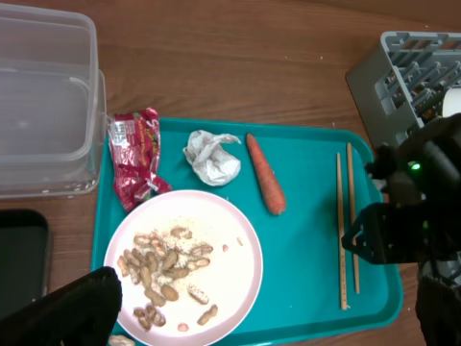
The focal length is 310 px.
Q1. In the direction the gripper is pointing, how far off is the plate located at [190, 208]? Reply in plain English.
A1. The gripper's remaining advance to be level with the plate located at [190, 208] is 0.274 m.

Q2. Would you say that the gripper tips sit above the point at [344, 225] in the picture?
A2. No.

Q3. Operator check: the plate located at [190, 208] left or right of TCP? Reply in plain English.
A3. The plate located at [190, 208] lies to the gripper's left.

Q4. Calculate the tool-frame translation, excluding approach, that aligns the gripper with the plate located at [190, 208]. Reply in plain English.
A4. The sideways and vertical offset from the gripper's axis to the plate located at [190, 208] is 0.103 m to the left and 0.147 m down.

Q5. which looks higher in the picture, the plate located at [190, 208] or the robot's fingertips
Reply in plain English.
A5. In the picture, the plate located at [190, 208] appears higher than the robot's fingertips.

